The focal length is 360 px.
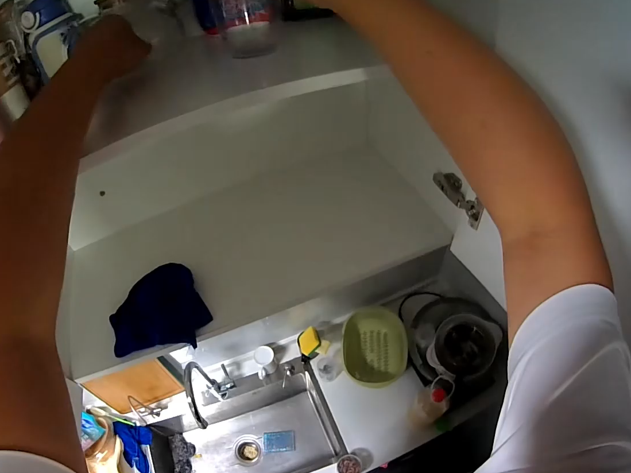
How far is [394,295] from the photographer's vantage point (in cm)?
146.8

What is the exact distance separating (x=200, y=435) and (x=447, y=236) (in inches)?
53.90

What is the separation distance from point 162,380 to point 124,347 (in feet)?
2.473

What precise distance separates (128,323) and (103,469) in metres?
0.937

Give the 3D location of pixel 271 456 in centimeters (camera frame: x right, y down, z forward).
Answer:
(-16.4, 92.1, 126.8)

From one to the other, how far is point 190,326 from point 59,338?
295 millimetres

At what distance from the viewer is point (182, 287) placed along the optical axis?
21.96 inches

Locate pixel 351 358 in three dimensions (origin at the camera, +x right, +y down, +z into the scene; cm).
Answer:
(14.5, 46.5, 130.3)

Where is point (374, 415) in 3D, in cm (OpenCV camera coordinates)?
(23.4, 64.6, 117.0)

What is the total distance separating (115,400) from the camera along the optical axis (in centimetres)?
109.8

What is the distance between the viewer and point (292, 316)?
4.493 feet

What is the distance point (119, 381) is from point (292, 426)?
0.759m

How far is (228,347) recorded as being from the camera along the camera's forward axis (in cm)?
136.6

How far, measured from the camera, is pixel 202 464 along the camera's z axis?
1.224 m

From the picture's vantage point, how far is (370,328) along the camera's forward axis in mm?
1406

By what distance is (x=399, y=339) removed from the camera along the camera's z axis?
1.296 metres

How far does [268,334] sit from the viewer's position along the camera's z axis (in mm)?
1375
